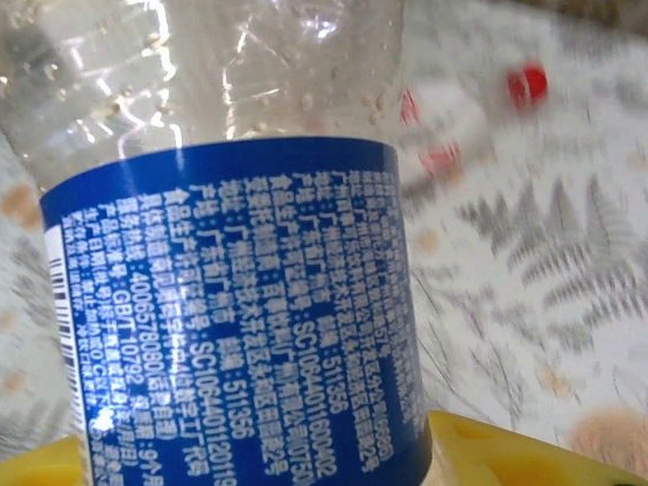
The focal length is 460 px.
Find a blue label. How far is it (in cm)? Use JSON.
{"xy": [232, 280], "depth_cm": 5.2}
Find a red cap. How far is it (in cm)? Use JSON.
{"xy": [527, 82], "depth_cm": 30.9}
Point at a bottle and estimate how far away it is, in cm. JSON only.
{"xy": [203, 131], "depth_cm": 5.7}
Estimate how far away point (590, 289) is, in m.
0.259
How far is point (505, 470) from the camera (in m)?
0.071
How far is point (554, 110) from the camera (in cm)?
32.6
